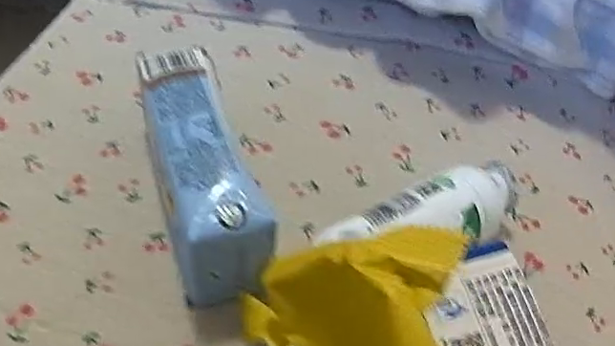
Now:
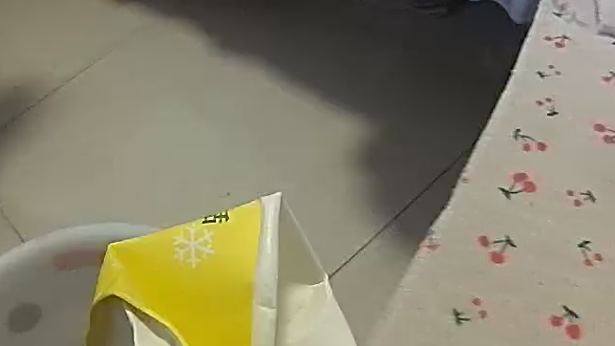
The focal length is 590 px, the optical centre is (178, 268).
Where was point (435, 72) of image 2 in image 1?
hidden
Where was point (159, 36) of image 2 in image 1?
out of view
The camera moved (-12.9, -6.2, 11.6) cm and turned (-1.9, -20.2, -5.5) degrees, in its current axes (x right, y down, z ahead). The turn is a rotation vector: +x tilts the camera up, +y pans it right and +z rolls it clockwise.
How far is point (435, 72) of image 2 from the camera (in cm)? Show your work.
In image 1: hidden, so can't triangulate
Estimated depth ≈ 71.7 cm
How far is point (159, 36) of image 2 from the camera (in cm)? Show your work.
In image 1: out of view, so can't triangulate
Estimated depth ≈ 94.4 cm
